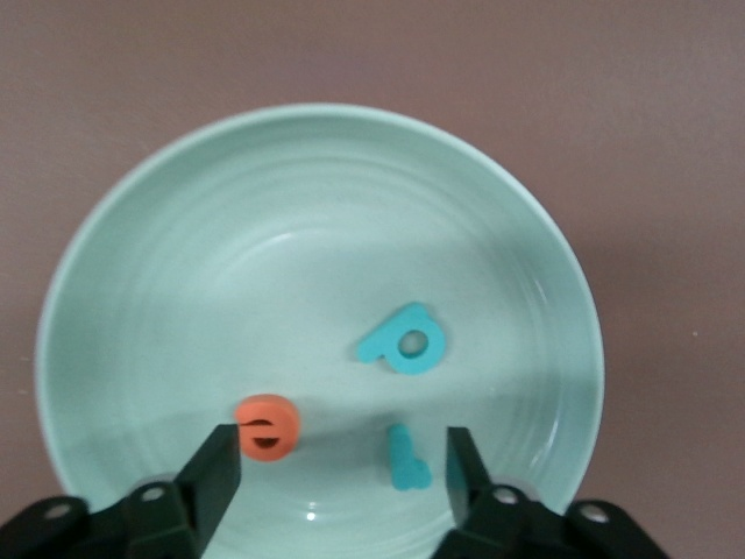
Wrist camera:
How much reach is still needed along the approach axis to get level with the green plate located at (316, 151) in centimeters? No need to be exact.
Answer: 1 cm
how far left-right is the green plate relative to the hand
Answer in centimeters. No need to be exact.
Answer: 1 cm left
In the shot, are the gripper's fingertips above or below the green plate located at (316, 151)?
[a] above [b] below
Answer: b
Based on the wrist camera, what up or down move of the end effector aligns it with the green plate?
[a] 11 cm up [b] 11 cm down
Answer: a
